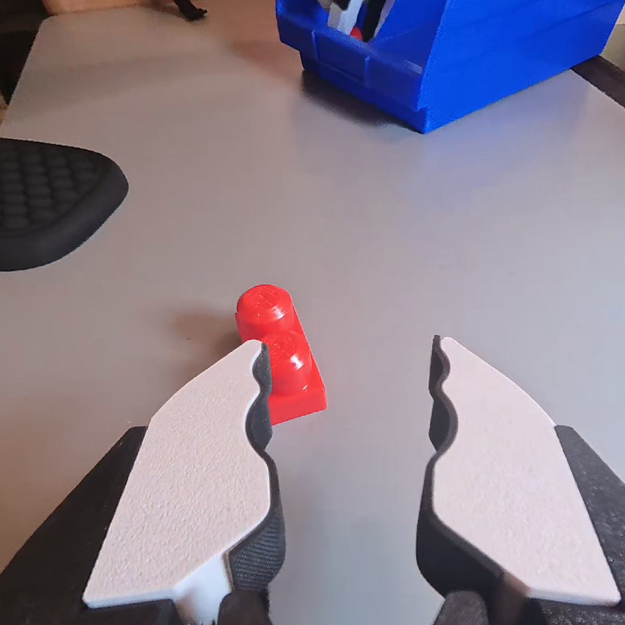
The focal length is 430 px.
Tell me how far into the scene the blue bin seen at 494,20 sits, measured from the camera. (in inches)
13.3 in or so.
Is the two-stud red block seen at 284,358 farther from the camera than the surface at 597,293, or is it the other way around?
The surface at 597,293, it's more distant.
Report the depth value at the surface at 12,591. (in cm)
About 6.1 cm from the camera.
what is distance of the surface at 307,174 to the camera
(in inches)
Roughly 14.2 in.
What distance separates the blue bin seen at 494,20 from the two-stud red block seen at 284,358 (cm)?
Just about 31.3 cm.
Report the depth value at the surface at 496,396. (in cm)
It's roughly 9.5 cm from the lens.
